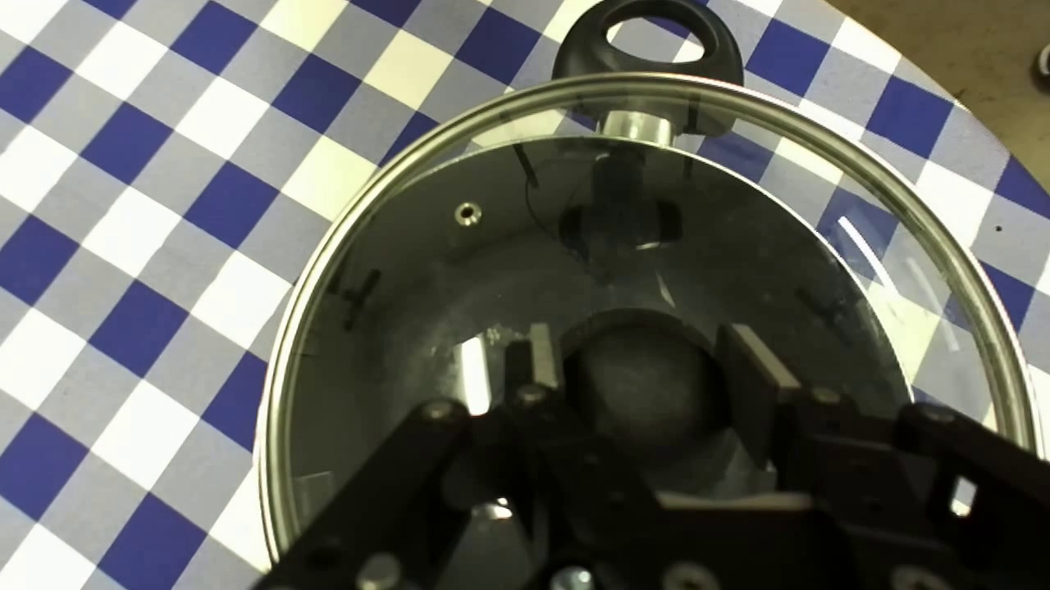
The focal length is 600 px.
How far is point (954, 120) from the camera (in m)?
0.37
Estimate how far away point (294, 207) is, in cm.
35.5
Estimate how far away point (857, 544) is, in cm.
7.8
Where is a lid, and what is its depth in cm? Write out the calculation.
Pixel: (628, 236)
Opposite edges: (277, 335), (962, 247)
Size in the image = sqrt((962 - 277)^2 + (335 - 247)^2) = 691 px
True size: about 22.5 cm
Distance from the camera = focal length * true size / size in the image = 600 * 22.5 / 691 = 19.5 cm
